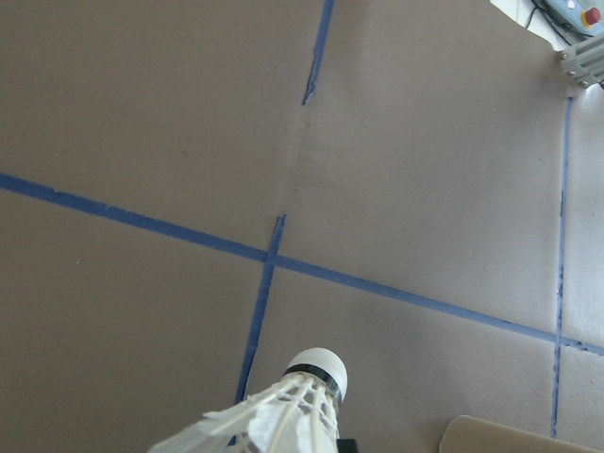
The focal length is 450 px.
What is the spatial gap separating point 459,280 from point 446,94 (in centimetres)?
21.1

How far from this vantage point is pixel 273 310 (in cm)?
36.9

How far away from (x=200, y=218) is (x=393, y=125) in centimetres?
22.9

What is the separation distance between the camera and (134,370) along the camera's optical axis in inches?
12.34

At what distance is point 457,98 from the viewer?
513 millimetres

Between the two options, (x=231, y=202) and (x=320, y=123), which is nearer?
(x=231, y=202)

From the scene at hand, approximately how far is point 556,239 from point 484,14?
29.9 centimetres

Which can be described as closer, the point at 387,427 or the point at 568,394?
the point at 387,427

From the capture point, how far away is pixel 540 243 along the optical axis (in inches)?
21.70

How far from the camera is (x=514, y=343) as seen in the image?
504 millimetres

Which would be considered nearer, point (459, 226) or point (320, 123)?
point (320, 123)

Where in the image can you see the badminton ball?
(282, 410)

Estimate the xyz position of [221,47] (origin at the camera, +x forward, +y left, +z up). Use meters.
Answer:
(0.377, 0.068, 0.159)

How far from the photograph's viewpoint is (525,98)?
1.890 feet

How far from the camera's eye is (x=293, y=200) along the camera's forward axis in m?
0.39

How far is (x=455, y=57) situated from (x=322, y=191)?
10.20 inches

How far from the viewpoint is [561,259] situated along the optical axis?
22.31 inches

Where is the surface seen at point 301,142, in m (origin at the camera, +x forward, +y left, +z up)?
(0.404, 0.000, 0.084)
